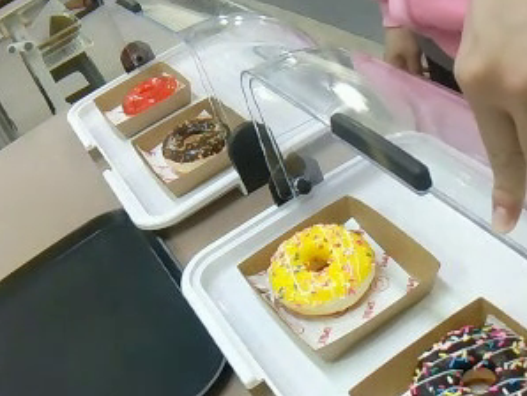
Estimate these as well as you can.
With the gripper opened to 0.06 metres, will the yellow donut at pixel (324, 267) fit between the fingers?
No
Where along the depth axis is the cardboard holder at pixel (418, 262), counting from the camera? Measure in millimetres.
That's 538 millimetres.
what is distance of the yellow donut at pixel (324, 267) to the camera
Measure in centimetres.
Its depth is about 57.2 centimetres.
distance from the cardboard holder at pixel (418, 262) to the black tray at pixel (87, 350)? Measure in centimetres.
roughly 33.8 centimetres
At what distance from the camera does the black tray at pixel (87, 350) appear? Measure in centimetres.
Somewhere near 61.1 centimetres.
